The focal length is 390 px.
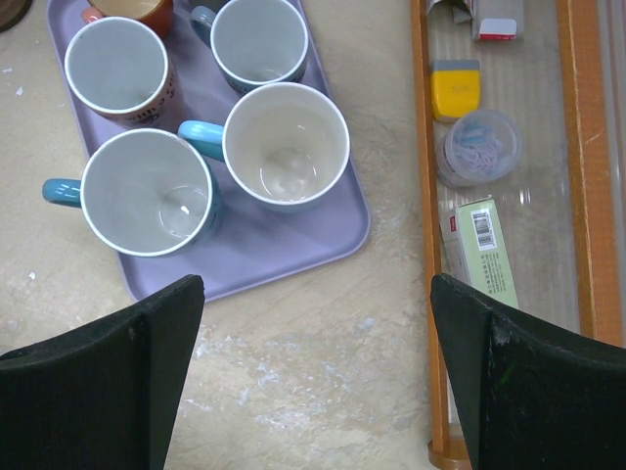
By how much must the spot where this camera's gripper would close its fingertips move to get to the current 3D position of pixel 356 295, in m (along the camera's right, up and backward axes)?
(0.035, -0.035, -0.203)

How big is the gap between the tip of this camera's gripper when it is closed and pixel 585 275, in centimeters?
15.6

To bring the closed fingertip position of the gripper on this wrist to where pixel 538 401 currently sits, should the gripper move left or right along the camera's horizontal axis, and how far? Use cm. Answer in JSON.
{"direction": "right", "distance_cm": 4.6}

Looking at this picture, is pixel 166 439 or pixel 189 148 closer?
pixel 166 439

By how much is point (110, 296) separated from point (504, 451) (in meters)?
0.34

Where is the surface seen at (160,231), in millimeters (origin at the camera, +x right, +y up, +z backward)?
(-136, 7, -327)

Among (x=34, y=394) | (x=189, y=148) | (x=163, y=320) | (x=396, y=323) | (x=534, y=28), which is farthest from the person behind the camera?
(x=534, y=28)

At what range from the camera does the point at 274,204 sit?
246 millimetres

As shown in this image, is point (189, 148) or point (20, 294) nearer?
point (189, 148)

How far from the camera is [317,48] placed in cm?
36.4

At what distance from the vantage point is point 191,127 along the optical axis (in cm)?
25.2

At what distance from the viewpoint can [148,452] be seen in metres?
0.10

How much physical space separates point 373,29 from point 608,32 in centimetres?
22.6

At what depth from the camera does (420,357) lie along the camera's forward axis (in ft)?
1.16

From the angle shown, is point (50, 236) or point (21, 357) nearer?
point (21, 357)

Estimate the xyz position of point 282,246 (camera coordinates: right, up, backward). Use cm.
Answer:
(-3.4, -0.5, -34.7)

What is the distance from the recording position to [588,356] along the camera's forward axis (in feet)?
0.23

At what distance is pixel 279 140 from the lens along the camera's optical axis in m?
0.32

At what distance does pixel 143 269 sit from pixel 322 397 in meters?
0.20

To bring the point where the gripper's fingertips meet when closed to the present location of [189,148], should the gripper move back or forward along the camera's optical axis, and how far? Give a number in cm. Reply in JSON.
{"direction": "forward", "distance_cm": 9.3}

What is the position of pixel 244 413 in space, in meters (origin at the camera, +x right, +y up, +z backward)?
(-0.067, -0.154, -0.339)

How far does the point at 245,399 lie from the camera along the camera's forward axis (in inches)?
13.39

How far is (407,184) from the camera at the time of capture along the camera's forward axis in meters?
0.36

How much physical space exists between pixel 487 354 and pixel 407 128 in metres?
0.30

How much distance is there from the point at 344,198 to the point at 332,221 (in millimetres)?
25

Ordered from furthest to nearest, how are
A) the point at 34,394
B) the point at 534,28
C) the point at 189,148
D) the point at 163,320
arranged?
the point at 534,28 → the point at 189,148 → the point at 163,320 → the point at 34,394

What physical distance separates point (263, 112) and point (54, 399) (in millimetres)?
236
